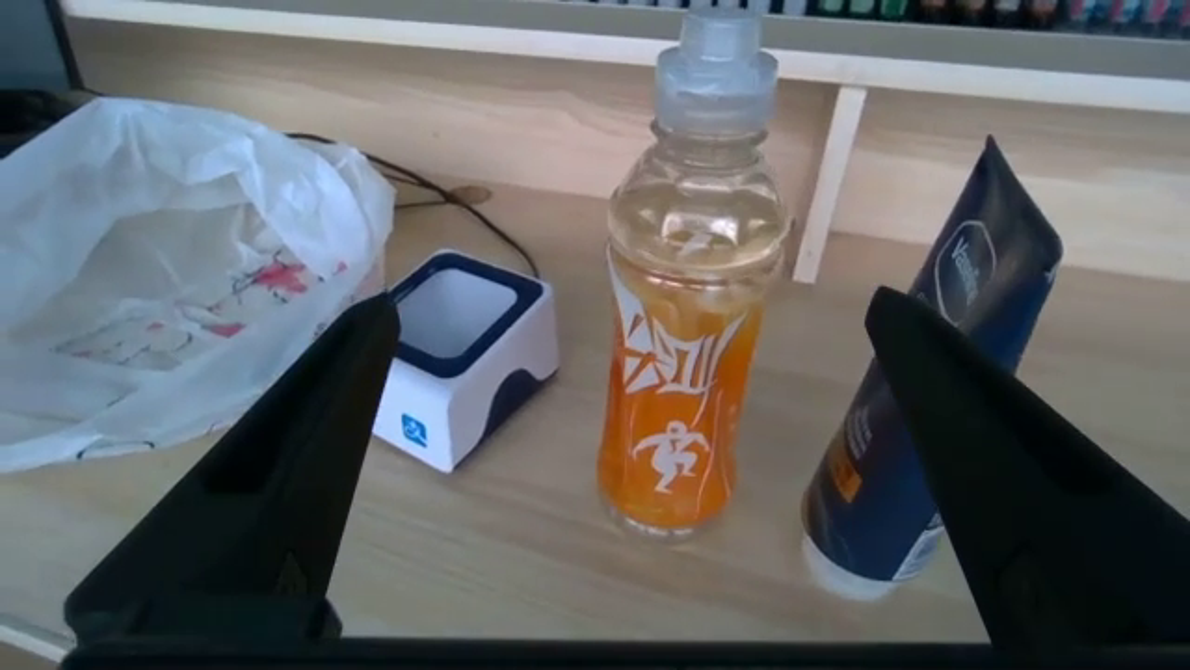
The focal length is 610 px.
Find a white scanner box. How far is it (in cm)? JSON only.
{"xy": [473, 365], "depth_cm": 32.0}
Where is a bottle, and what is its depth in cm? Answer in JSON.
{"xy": [696, 216], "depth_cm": 20.1}
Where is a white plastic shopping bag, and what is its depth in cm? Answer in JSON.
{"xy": [196, 229], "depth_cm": 52.6}
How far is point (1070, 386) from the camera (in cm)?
41.2
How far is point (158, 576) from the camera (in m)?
0.062
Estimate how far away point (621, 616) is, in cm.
27.8
